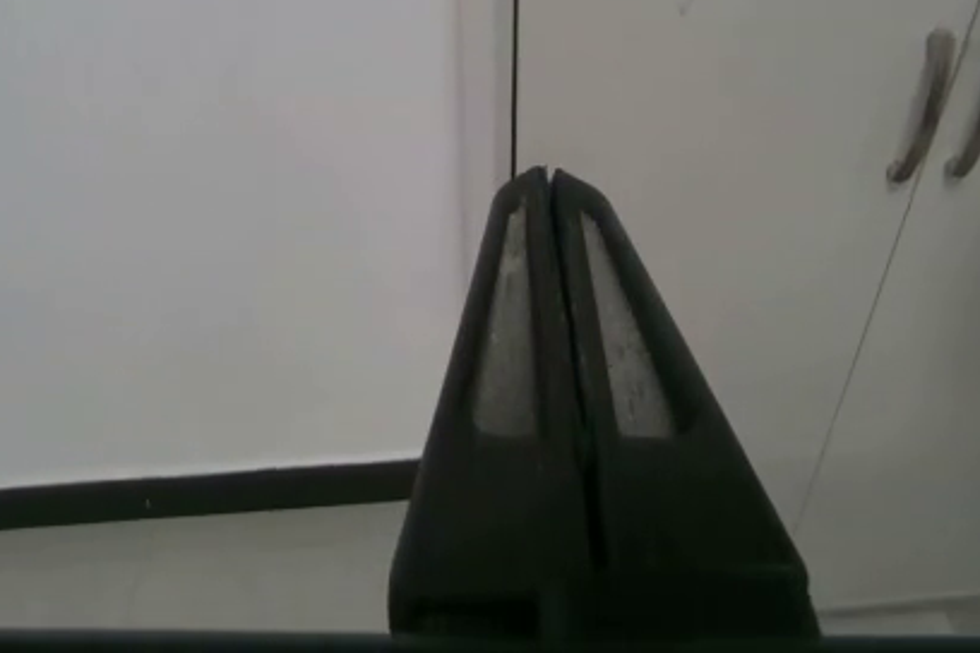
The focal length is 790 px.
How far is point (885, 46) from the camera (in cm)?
37.3
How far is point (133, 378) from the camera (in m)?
0.743
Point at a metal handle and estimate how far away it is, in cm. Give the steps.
Pixel: (937, 42)
Edge pixels: (902, 181), (948, 32)
Apparent size = sqrt((948 - 902)^2 + (181 - 32)^2) = 156 px
Physical size ≈ 7.8 cm
Distance = focal length * physical size / apparent size = 790 * 7.8 / 156 = 39.5 cm
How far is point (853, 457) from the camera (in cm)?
55.0
